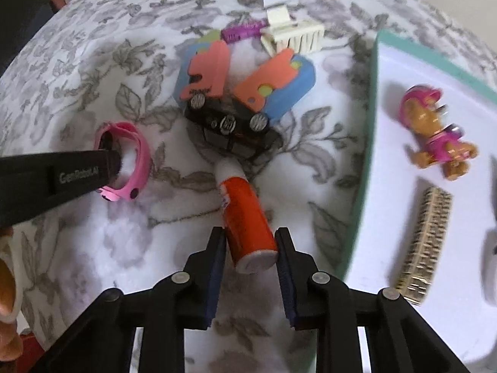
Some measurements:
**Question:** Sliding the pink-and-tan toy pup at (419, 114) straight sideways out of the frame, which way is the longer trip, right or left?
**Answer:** left

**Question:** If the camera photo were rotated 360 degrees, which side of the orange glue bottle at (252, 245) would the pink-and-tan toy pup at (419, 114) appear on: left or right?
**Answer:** right

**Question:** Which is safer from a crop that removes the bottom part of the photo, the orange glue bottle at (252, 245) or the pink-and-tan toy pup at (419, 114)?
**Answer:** the pink-and-tan toy pup

